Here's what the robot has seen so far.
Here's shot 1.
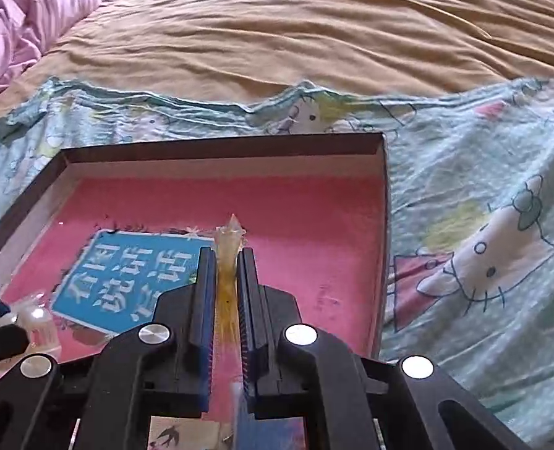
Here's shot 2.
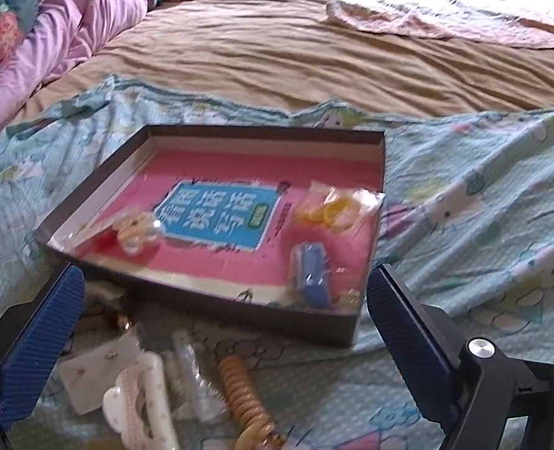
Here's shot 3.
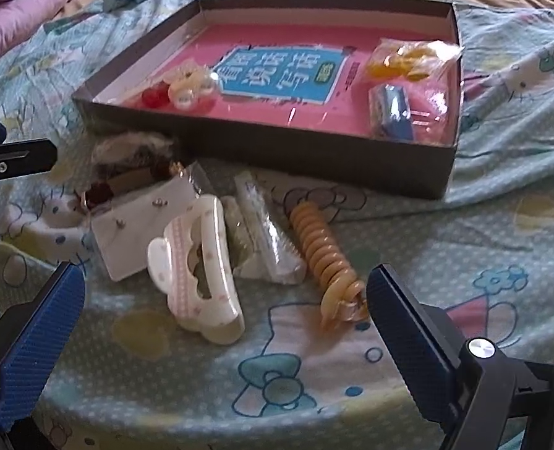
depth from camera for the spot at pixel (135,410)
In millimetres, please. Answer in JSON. {"value_mm": 157}
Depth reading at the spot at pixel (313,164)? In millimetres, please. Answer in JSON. {"value_mm": 223}
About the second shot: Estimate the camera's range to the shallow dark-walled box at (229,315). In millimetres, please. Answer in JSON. {"value_mm": 260}
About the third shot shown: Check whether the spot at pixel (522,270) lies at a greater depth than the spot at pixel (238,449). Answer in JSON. {"value": true}
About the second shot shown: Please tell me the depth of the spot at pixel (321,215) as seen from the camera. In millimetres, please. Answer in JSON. {"value_mm": 309}
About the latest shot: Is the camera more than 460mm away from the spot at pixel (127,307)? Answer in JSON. {"value": false}
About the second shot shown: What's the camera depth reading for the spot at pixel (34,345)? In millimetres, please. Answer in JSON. {"value_mm": 80}
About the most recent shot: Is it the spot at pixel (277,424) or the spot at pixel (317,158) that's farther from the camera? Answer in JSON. {"value": "spot at pixel (317,158)"}
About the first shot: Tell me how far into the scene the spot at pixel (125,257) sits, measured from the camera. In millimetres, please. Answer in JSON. {"value_mm": 259}
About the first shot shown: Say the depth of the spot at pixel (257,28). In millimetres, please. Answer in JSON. {"value_mm": 504}
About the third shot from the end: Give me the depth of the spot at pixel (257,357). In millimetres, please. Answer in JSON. {"value_mm": 77}
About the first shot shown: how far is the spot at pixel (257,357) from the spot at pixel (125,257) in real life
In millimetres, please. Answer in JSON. {"value_mm": 210}
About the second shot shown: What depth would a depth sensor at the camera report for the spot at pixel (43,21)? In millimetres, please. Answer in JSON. {"value_mm": 747}
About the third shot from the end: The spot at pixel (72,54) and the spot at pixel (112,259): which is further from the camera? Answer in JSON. {"value": "spot at pixel (72,54)"}
